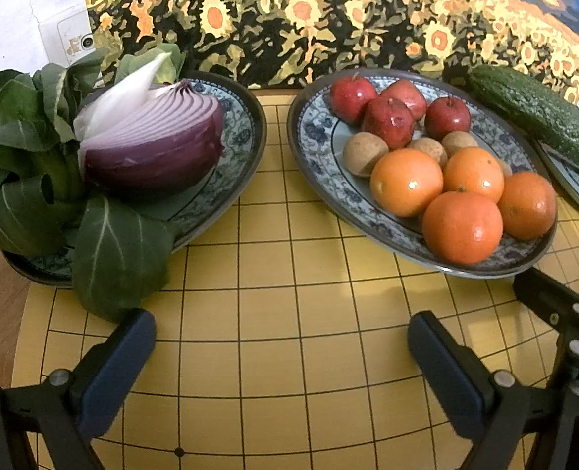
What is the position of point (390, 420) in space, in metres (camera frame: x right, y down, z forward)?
(0.038, 0.070, 0.094)

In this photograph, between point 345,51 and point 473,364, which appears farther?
point 345,51

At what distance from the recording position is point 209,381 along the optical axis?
102mm

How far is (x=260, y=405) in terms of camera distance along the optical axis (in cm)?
9.8

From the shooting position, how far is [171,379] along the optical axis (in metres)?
0.101

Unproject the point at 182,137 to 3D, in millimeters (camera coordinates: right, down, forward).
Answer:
(-39, -35, 101)

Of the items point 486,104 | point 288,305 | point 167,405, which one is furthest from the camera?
point 486,104

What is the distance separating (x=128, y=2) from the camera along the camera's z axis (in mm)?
149

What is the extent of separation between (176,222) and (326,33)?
172 mm

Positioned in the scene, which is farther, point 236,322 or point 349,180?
point 349,180

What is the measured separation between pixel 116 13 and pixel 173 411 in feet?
0.833

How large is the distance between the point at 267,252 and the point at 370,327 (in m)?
0.055

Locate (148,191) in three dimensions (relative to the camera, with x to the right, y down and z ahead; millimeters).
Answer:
(-56, -17, 110)

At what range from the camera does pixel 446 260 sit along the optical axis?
11.1 centimetres

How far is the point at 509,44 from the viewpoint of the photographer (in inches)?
6.88

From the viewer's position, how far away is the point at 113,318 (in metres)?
0.101

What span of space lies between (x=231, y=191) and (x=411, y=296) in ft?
0.301

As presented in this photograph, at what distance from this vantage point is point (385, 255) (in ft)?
0.442

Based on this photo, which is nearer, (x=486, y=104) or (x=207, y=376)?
(x=207, y=376)

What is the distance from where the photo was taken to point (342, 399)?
0.327ft

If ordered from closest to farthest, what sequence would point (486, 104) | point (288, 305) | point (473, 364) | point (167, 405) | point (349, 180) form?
point (473, 364) → point (167, 405) → point (288, 305) → point (349, 180) → point (486, 104)

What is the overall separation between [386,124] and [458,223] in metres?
0.067

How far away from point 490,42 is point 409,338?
9.84 inches
